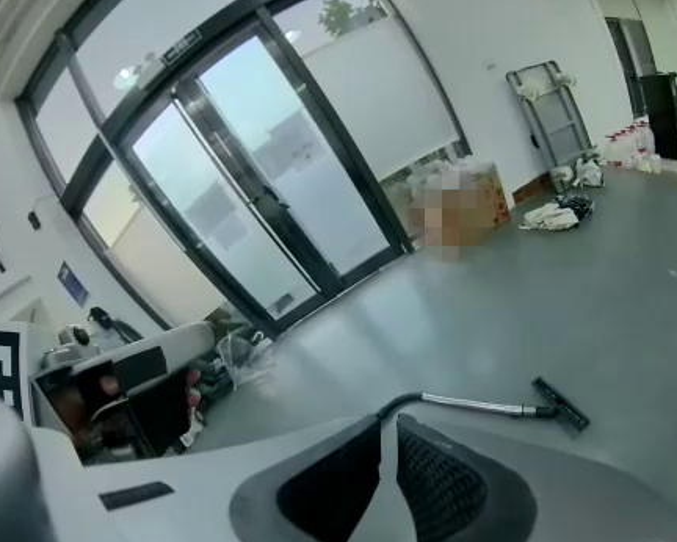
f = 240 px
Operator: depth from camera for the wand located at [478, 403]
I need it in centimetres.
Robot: Estimated at 69.1 centimetres.
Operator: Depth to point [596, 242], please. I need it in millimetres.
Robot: Maybe 852 millimetres.
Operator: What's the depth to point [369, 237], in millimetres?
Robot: The camera is 2080 millimetres from point [369, 237].
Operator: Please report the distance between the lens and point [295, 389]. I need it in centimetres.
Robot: About 149.7 centimetres from the camera.
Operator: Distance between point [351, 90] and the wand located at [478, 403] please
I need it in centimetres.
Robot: About 215.5 centimetres, straight-line.
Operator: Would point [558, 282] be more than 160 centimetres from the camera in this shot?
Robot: no
